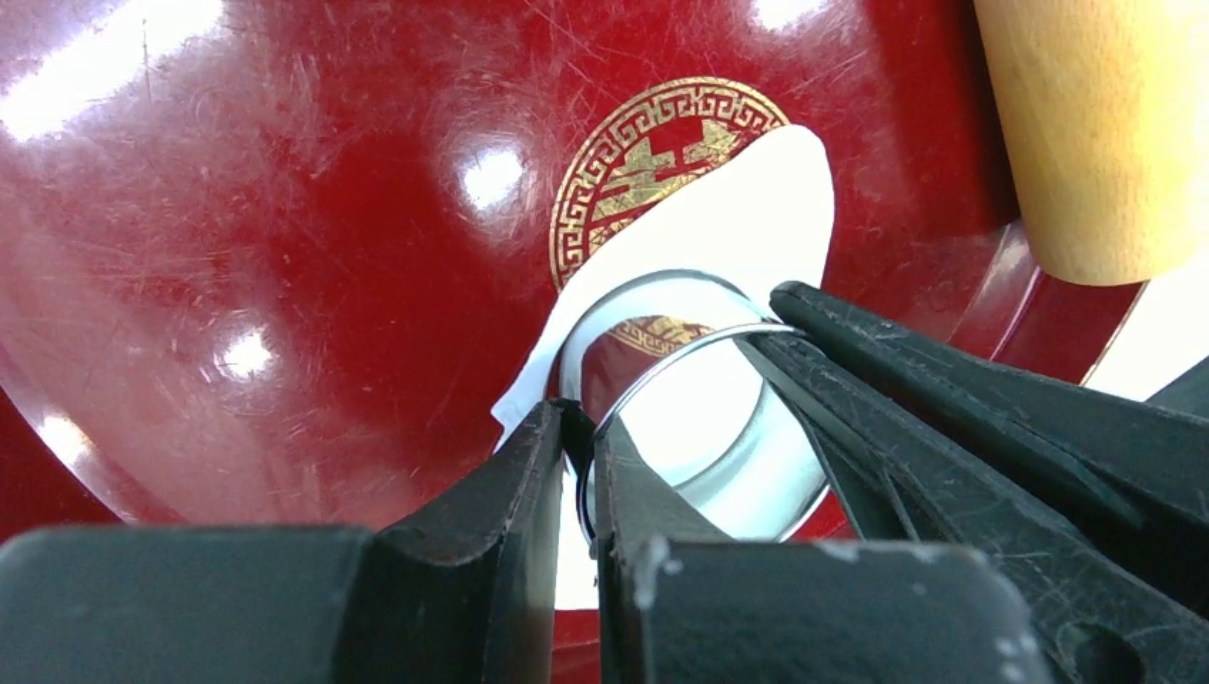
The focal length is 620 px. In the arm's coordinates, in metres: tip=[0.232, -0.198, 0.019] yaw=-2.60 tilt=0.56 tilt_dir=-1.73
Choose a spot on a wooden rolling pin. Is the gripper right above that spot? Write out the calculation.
Wooden rolling pin: pixel (1097, 60)
Going straight down, the gripper lands at: (566, 397)
Error right in the image ~ 0.108 m
Error up in the image ~ 0.080 m
Image right, in the arm's axes = (cos(yaw), sin(yaw)) = (cos(-2.60), sin(-2.60)) = (-0.857, -0.516)
Image up, in the arm's axes = (-sin(yaw), cos(yaw)) = (0.516, -0.857)
Move = error right * image right + error up * image up = 0.108 * (-0.857, -0.516) + 0.080 * (0.516, -0.857) = (-0.051, -0.124) m
New position = tip + move = (0.232, -0.198) + (-0.051, -0.124) = (0.181, -0.322) m
Length of the move = sqrt((-0.051)**2 + (-0.124)**2) = 0.134 m
Lined up (within 0.02 m)? 0.134 >= 0.02, so no
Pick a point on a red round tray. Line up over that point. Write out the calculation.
Red round tray: pixel (291, 248)
Going straight down, the gripper lands at: (566, 397)
Error right in the image ~ -0.055 m
Error up in the image ~ 0.046 m
Image right, in the arm's axes = (cos(yaw), sin(yaw)) = (cos(-2.60), sin(-2.60)) = (-0.857, -0.516)
Image up, in the arm's axes = (-sin(yaw), cos(yaw)) = (0.516, -0.857)
Move = error right * image right + error up * image up = -0.055 * (-0.857, -0.516) + 0.046 * (0.516, -0.857) = (0.071, -0.011) m
New position = tip + move = (0.232, -0.198) + (0.071, -0.011) = (0.303, -0.209) m
Length of the move = sqrt(0.071**2 + (-0.011)**2) = 0.072 m
Already lined up (within 0.02 m)? 0.072 >= 0.02, so no
